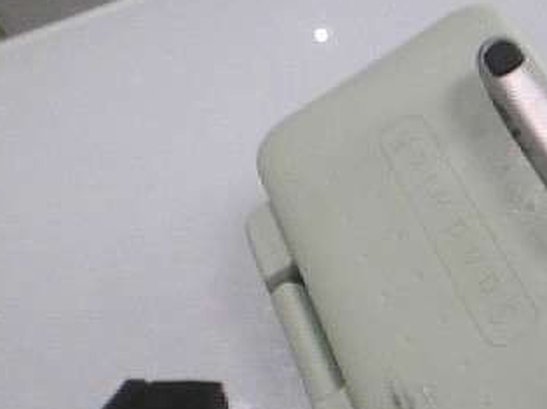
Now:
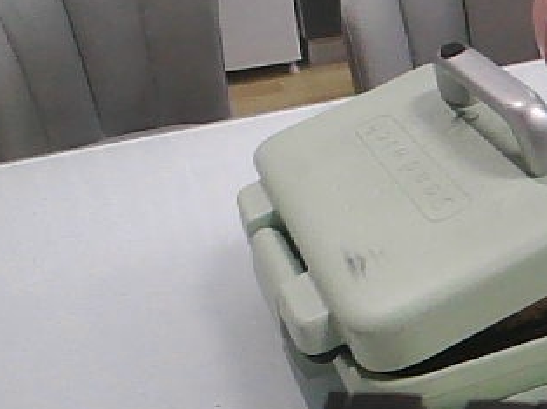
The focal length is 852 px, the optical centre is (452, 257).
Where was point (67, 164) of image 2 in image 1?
[28, 62]
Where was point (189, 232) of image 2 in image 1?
[189, 187]
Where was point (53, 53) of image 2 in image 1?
out of view
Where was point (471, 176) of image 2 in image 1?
[536, 267]
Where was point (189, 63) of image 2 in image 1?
out of view
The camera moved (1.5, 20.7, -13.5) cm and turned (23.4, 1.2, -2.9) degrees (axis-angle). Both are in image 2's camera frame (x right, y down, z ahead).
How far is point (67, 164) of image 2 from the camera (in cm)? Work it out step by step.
Same point in image 1: (28, 62)
Lens distortion: small
Corrected for the turn = (28, 62) rotated by (-23.4, -1.2, 2.9) degrees = (13, 393)
Parallax in y = 393 - 164 = 229 px
Pixels from centre = 393 - 257 = 136 px
Depth = (focal length * move down - pixels from centre * move ahead) / parallax = (852 * 20.7 - 136 * (-13.5)) / 229 = (17636.4 - (-1836)) / 229 = 19472.4 / 229 = 85.0 cm
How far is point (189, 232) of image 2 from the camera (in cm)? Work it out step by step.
Same point in image 1: (189, 187)
Lens distortion: small
Corrected for the turn = (189, 187) rotated by (-23.4, -1.2, 2.9) degrees = (151, 531)
Parallax in y = 531 - 232 = 299 px
Pixels from centre = 531 - 257 = 274 px
Depth = (focal length * move down - pixels from centre * move ahead) / parallax = (852 * 20.7 - 274 * (-13.5)) / 299 = (17636.4 - (-3699)) / 299 = 21335.4 / 299 = 71.4 cm
